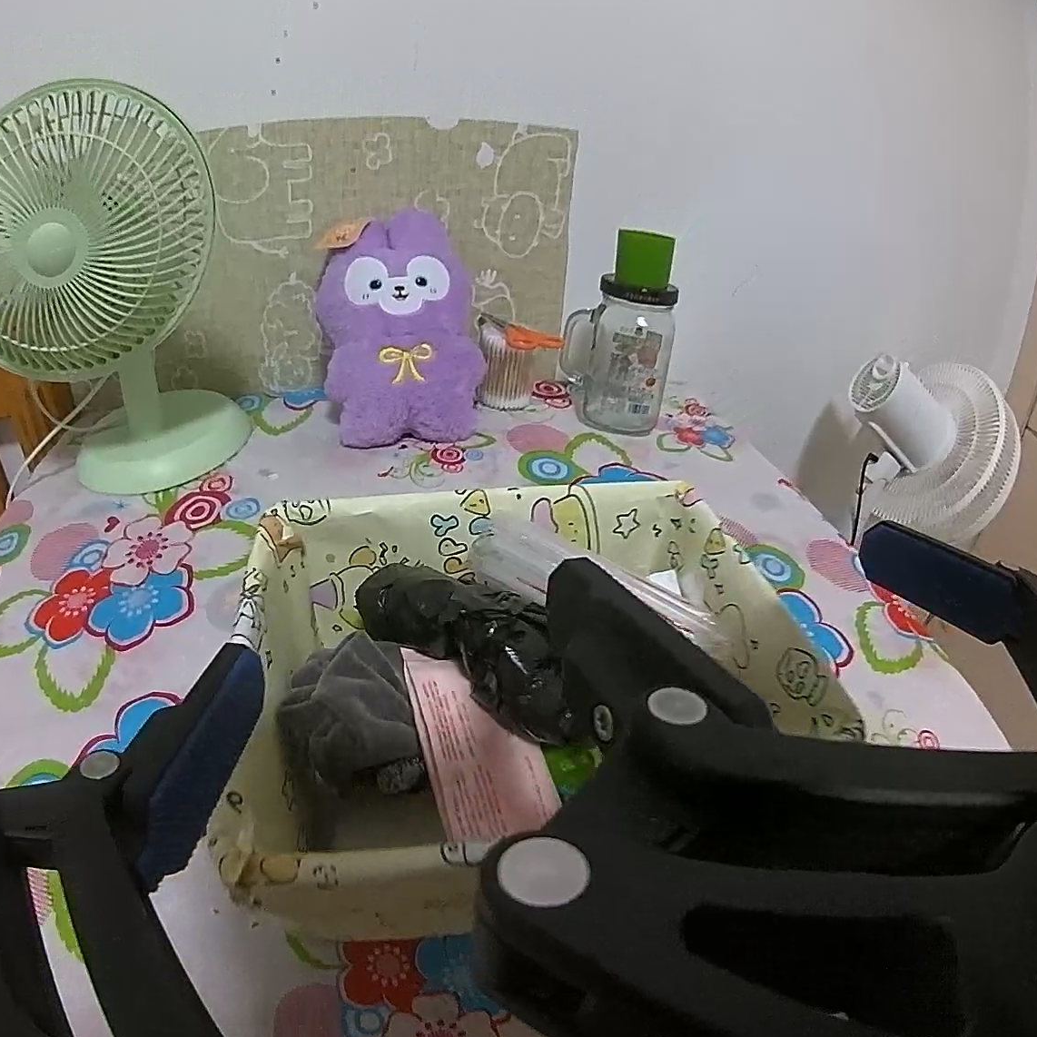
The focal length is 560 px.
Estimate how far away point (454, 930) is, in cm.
14.9
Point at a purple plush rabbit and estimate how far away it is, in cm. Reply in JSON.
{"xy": [399, 340], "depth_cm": 44.4}
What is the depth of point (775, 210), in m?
0.54
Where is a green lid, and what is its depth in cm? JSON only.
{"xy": [646, 260], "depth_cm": 42.8}
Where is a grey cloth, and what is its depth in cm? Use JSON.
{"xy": [345, 708], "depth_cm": 16.7}
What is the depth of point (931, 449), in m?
0.54
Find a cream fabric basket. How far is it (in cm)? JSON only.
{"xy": [362, 867], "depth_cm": 10.6}
